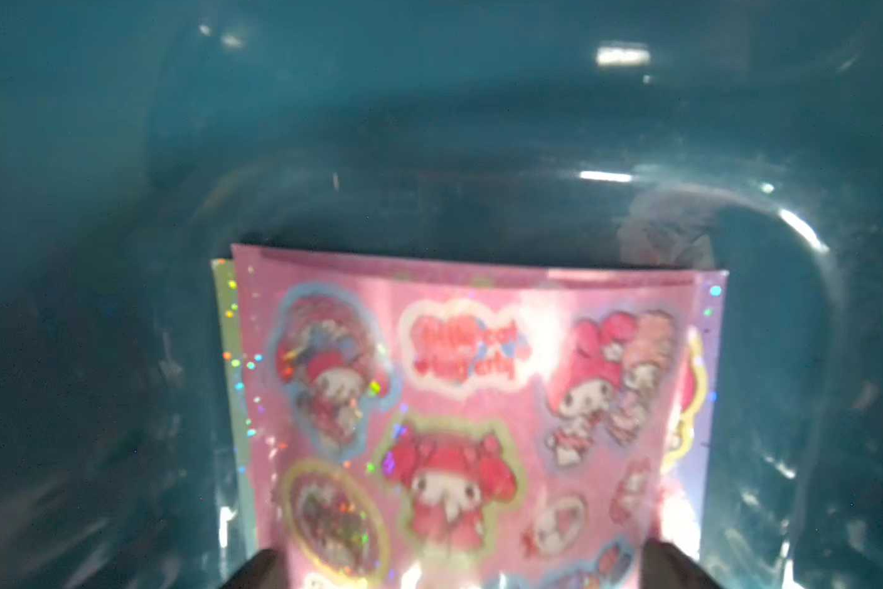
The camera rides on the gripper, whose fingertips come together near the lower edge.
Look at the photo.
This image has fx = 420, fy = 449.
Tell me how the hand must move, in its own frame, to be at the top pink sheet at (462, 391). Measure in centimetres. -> 0 centimetres left, 4 centimetres up, 0 centimetres forward
